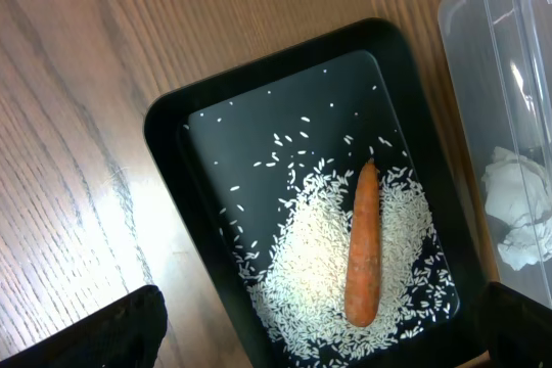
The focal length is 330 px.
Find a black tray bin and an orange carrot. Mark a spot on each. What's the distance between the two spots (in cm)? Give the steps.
Black tray bin: pixel (174, 123), depth ≈ 24.3 cm
Orange carrot: pixel (364, 245), depth ≈ 25.6 cm
Difference across the image ≈ 16.9 cm
Depth difference = 25.6 - 24.3 = 1.3 cm
Distance = √(difference across the image² + depth difference²) = √(16.9² + 1.3²) = 16.9 cm
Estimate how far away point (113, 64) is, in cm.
24.0
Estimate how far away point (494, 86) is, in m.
0.278
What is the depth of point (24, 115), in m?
0.237
